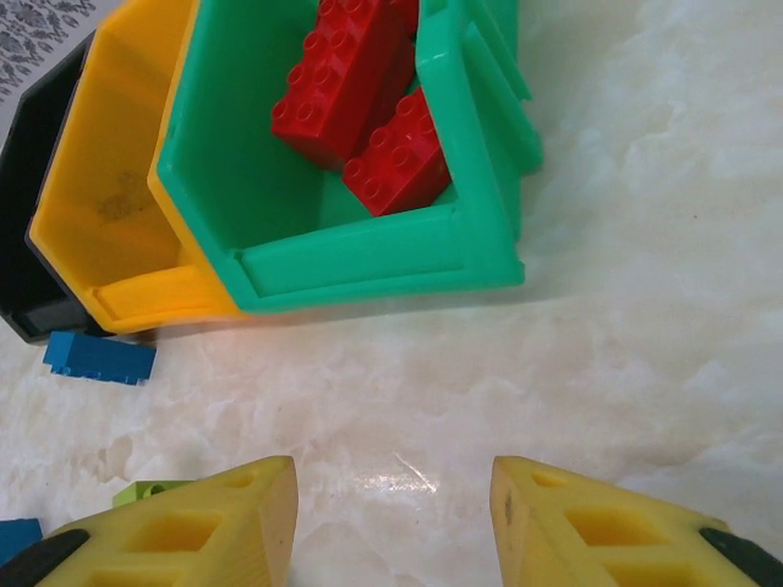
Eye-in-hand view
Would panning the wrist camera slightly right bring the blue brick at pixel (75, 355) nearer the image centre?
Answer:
no
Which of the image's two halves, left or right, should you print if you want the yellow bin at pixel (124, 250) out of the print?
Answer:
right
